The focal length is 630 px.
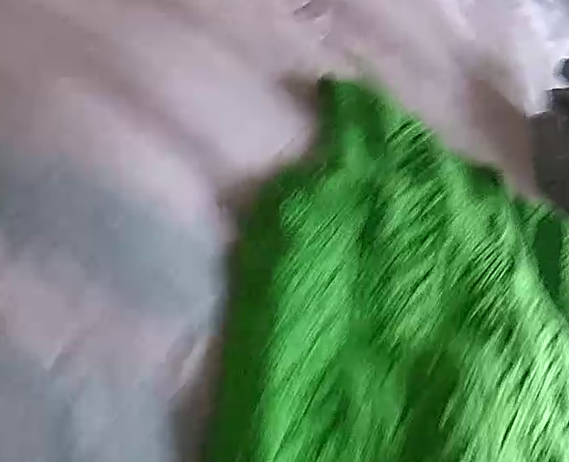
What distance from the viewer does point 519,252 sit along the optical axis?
520mm

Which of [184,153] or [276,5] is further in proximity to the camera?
[276,5]

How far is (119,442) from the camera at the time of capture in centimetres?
21.6

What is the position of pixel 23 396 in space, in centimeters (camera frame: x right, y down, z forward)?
(-9.1, 5.7, 20.2)

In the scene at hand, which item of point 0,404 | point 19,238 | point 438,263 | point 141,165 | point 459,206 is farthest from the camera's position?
point 459,206

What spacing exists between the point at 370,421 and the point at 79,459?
147mm

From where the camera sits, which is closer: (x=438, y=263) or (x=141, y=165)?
(x=141, y=165)

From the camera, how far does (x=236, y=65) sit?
0.43 m

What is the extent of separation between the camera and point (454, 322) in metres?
0.38

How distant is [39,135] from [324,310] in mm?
164

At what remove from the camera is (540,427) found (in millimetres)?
380

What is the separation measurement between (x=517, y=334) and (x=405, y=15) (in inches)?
16.10

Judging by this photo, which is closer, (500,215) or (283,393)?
(283,393)

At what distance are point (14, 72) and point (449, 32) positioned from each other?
1.922 ft

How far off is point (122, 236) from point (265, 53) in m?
0.24

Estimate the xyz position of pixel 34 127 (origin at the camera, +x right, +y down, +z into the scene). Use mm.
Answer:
(-118, -53, 285)

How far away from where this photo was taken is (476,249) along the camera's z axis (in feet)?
1.51

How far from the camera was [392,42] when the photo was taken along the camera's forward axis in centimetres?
62.2

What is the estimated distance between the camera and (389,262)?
376 millimetres

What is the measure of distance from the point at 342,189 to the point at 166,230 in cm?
13.4

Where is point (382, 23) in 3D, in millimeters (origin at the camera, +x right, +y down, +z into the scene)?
(109, -217, 632)

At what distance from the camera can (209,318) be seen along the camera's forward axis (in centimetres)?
28.6

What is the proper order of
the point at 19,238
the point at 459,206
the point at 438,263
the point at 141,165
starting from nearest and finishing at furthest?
the point at 19,238
the point at 141,165
the point at 438,263
the point at 459,206
